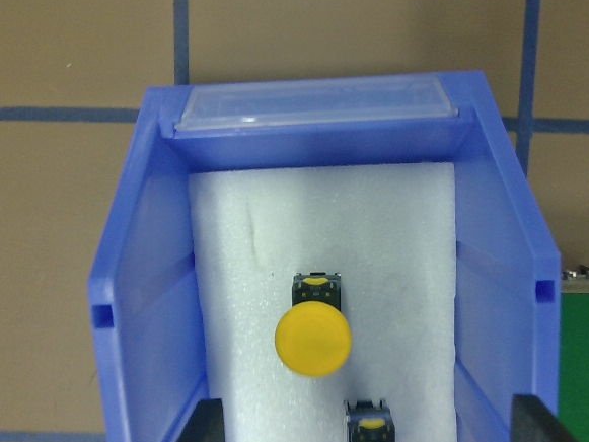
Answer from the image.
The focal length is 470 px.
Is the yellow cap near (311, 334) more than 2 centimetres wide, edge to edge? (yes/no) yes
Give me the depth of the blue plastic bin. 25.8 centimetres
